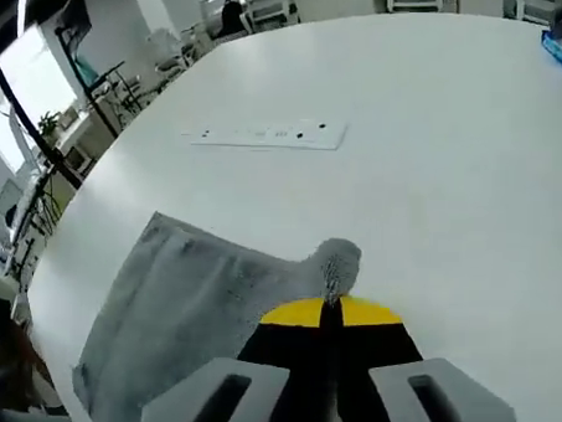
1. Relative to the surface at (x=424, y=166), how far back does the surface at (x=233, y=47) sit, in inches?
The gap is 22.6 in.
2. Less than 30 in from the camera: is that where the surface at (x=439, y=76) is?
Yes.
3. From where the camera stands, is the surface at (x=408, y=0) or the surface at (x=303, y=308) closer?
That would be the surface at (x=303, y=308).
